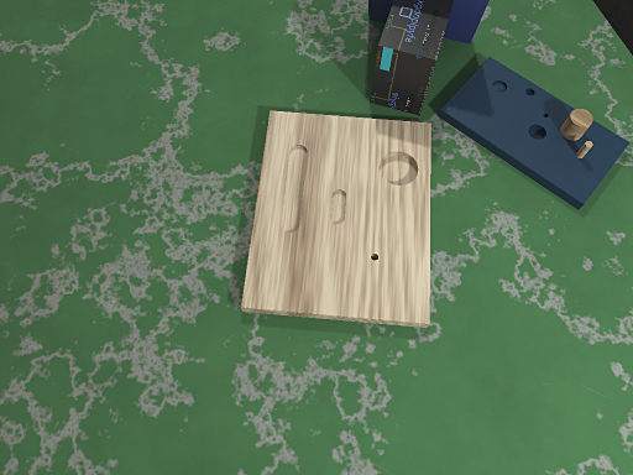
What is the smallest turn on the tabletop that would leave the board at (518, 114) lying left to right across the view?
around 41 deg
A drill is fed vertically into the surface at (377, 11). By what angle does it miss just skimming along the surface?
around 23 deg
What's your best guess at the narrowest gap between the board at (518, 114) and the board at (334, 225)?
around 20 mm
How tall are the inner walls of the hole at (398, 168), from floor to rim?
around 8 mm
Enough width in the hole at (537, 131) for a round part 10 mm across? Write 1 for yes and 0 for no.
1
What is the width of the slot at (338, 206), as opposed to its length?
around 13 mm
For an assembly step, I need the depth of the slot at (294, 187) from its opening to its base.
around 4 mm
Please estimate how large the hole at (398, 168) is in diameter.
around 37 mm
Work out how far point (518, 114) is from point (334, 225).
around 221 mm
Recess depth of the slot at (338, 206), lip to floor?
around 4 mm
